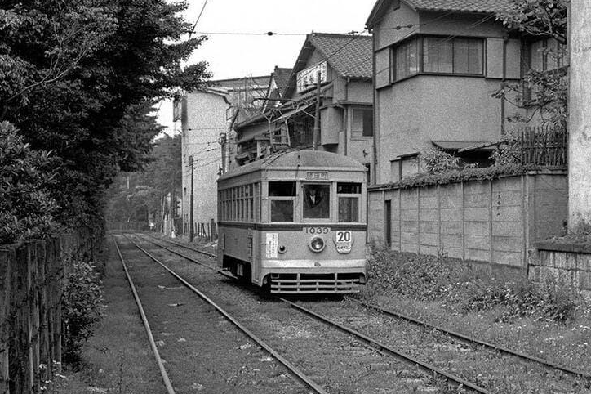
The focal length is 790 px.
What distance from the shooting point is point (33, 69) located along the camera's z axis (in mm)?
10658

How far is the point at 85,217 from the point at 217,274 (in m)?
6.17

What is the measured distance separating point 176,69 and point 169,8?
2.08 meters

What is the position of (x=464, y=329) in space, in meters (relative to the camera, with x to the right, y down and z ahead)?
(2.39, 1.88, 11.26)

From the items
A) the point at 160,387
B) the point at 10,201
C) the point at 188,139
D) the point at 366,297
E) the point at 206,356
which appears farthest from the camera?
the point at 188,139

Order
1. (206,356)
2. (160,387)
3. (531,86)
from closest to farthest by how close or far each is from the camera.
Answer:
(160,387)
(206,356)
(531,86)

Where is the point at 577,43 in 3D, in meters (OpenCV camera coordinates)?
(4.70, -2.55, 13.16)

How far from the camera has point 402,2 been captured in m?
23.6

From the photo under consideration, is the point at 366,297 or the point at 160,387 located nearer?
the point at 160,387

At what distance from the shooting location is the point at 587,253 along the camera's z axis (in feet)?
37.1

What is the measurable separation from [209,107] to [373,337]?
54648 millimetres

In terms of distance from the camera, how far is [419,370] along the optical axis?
28.7ft

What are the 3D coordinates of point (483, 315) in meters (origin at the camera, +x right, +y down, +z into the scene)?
(2.95, 1.86, 12.46)

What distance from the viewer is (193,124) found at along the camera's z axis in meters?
64.7

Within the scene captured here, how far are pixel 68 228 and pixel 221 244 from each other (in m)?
7.76

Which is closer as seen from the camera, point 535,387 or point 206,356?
point 535,387

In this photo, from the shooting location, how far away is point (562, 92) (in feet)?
52.8

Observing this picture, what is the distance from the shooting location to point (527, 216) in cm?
1351

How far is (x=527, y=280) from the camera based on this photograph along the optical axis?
41.8 feet

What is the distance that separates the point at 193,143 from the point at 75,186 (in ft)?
171

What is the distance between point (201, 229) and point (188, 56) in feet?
140

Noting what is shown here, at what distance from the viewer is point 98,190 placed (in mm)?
24385
